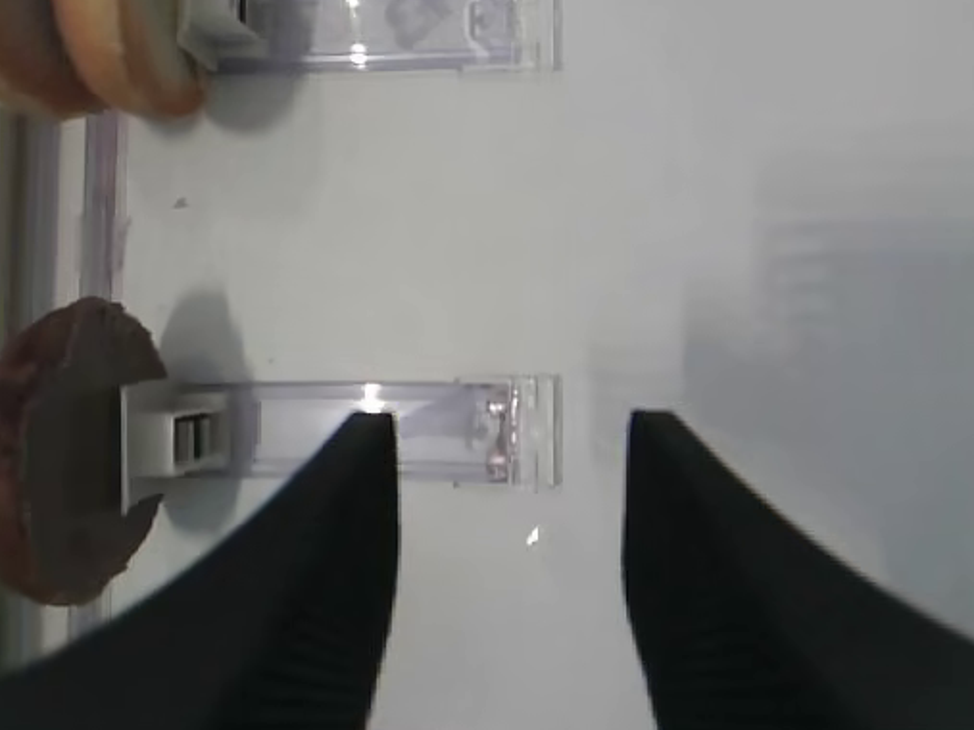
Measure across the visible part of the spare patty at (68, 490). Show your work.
Physical span ≈ 8.7 cm
Endpoints: (68, 306), (68, 606)
Apparent span = 606 − 306 = 300 px
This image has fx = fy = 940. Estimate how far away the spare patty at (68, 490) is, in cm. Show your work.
Distance from the camera = focal length × physical span ÷ apparent span = 940 × 8.7 ÷ 300 = 27.3 cm
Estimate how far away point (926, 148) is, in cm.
32.1
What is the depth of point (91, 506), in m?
0.29
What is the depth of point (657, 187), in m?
0.33
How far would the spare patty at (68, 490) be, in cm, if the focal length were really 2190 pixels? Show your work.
Distance from the camera = focal length × physical span ÷ apparent span = 2190 × 8.7 ÷ 300 = 63.5 cm
